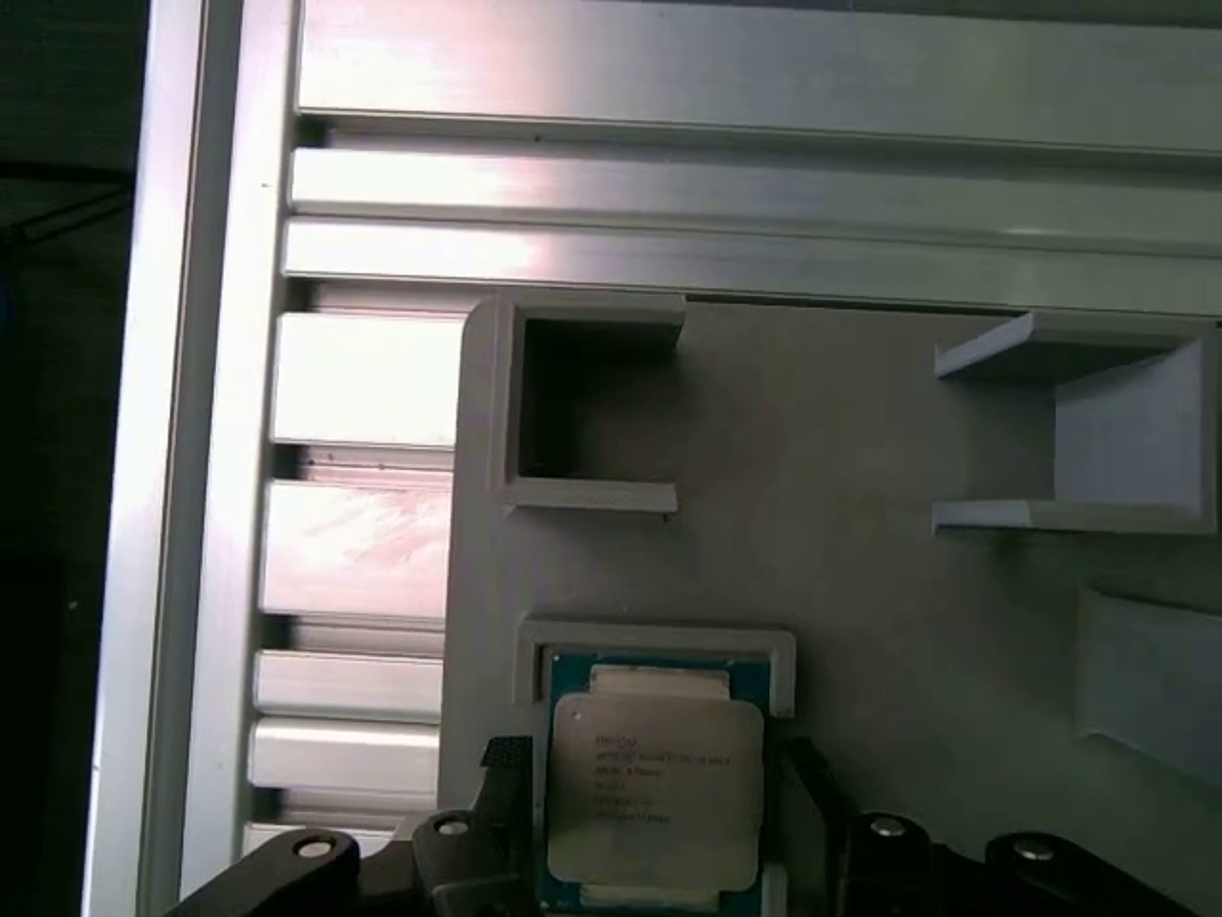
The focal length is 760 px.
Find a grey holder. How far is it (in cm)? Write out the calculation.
Position in the image: (1131, 383)
Edges: (1074, 530), (1078, 316)
Span in pixels = √((1078 - 1074)² + (530 - 316)²) = 214 px
Physical span ≈ 3.8 cm
Depth = focal length × physical span / span in pixels = 760 × 3.8 / 214 = 13.5 cm
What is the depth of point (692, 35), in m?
0.18
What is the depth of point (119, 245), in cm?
104.9
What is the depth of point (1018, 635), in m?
0.17
